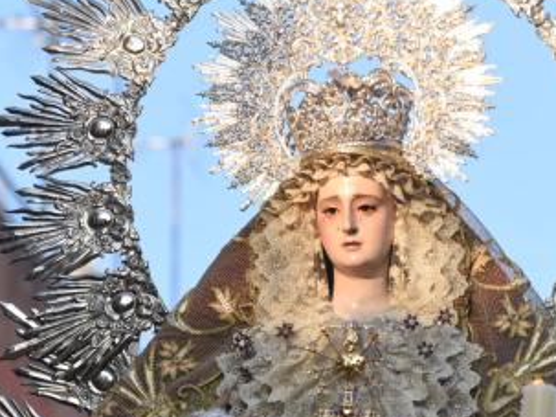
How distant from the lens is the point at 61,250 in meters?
15.0

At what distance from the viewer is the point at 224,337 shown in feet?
48.4

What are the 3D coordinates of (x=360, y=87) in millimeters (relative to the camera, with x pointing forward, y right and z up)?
(14881, 162, 238)

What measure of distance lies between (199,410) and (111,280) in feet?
2.80

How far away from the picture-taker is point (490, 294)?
14.7 meters

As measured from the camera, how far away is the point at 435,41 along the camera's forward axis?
14.9m

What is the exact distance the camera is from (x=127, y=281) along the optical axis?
595 inches

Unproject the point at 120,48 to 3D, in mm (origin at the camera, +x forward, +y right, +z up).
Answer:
(15064, -314, 318)

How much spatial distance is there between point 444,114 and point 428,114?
3cm

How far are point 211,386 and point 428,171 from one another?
0.68 metres

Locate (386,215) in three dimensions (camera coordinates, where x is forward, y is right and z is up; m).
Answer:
(14.74, 0.21, -0.01)

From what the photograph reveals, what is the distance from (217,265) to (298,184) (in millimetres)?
231

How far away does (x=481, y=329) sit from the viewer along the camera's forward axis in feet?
48.1

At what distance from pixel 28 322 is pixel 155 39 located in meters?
0.62

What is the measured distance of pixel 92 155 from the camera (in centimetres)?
1506

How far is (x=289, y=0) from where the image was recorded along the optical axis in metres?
15.0

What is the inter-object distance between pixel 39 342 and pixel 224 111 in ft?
1.93

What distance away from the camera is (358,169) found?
14.8 m
